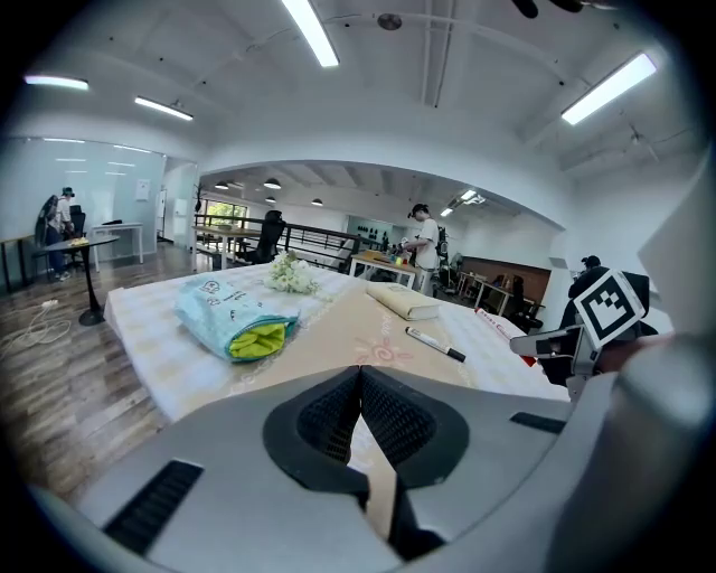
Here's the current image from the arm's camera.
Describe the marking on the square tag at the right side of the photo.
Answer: The tag has a blocky black-and-white pattern with a thick black border, like a fiducial marker.
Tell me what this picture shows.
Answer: A wide-angle view over a gripper shows a table with a light blue pouch, white flowers, a cream book and a marker, with people and desks in the large room behind.
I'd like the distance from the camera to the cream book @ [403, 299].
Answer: 0.5 m.
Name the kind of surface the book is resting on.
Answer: A table with a cloth covering
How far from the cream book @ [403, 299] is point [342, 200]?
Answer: It comes to 5.3 m.
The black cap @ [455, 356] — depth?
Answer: 0.3 m from the camera.
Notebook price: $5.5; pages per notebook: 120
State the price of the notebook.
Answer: The notebook costs $5.5.
